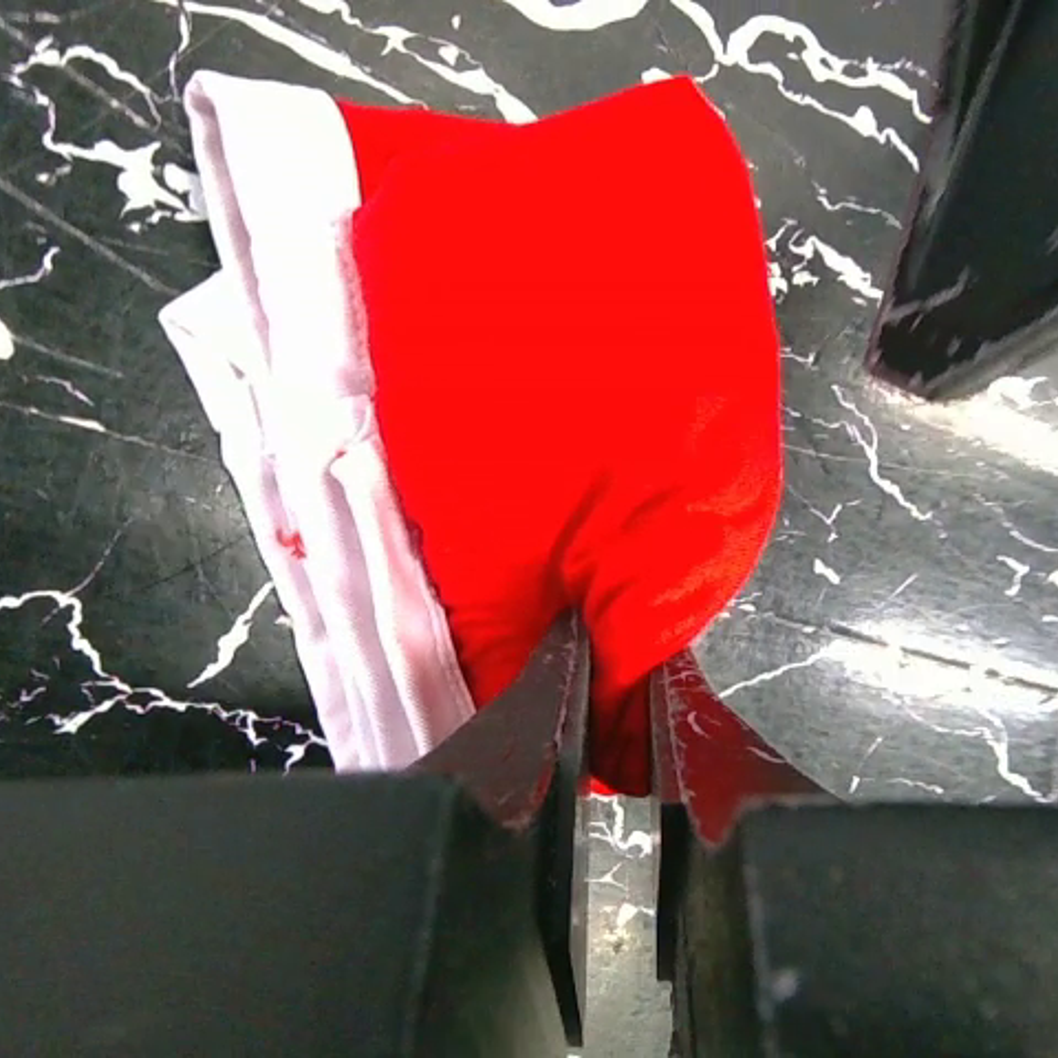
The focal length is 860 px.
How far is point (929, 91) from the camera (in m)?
0.226
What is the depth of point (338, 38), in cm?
15.8
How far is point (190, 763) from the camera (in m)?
0.142
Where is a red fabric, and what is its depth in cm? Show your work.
Position in the image: (563, 270)
Edge pixels: (540, 123), (638, 795)
Span in pixels = √((638 − 540)² + (795 − 123)²) = 679 px
Physical span ≈ 9.5 cm
Depth = focal length × physical span ÷ span in pixels = 860 × 9.5 ÷ 679 = 12.0 cm
